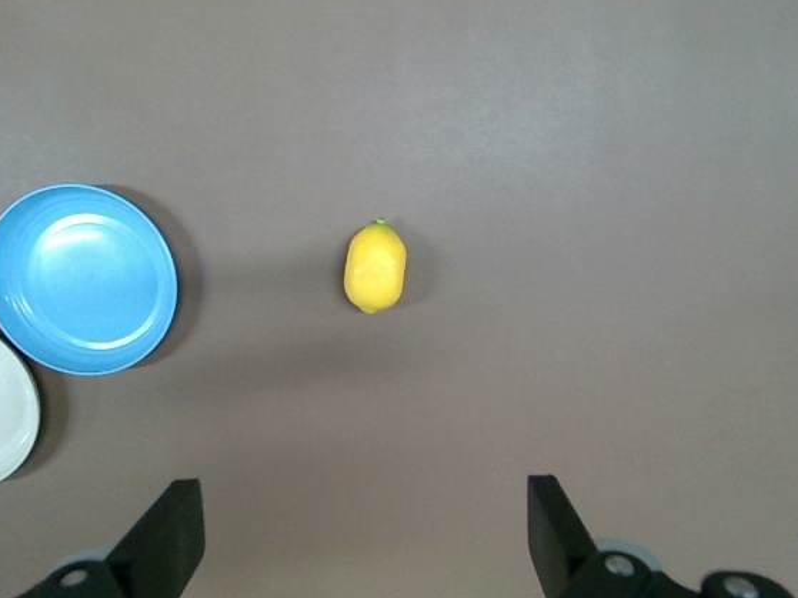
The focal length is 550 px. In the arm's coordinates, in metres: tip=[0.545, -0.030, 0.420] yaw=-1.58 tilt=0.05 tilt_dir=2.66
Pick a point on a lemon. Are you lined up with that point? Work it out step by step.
Lemon: pixel (373, 267)
Where the gripper would land: (397, 283)
Offset right in the picture ≈ -0.022 m
Offset up in the picture ≈ 0.017 m
Picture right, in the arm's axes = (cos(yaw), sin(yaw)) = (cos(-1.58), sin(-1.58)) = (-0.009, -1.000)
Picture up, in the arm's axes = (-sin(yaw), cos(yaw)) = (1.000, -0.009)
Move = offset right × picture right + offset up × picture up = -0.022 × (-0.009, -1.000) + 0.017 × (1.000, -0.009) = (0.017, 0.022) m
Goal = tip + move = (0.545, -0.030) + (0.017, 0.022) = (0.562, -0.008) m
Distance to move = √(0.017² + 0.022²) = 0.028 m
Lined up (within 0.02 m)? 0.028 ≥ 0.02, so no
